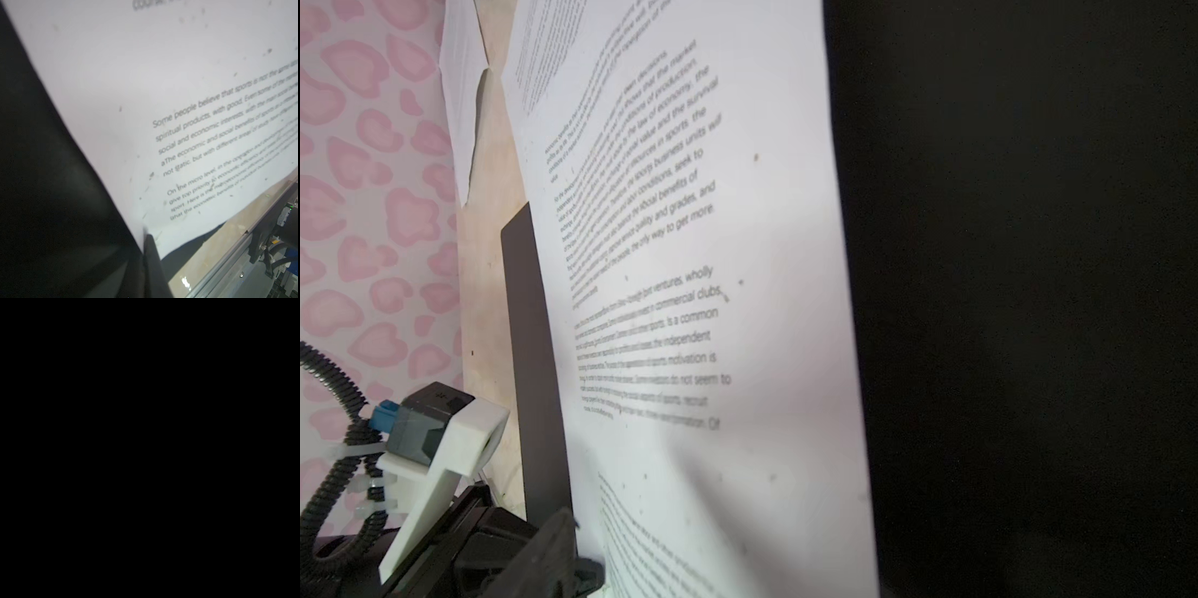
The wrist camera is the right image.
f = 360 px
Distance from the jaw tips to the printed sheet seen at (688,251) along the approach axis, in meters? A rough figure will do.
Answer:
roughly 0.04 m
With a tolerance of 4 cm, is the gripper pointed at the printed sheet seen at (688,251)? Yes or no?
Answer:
no
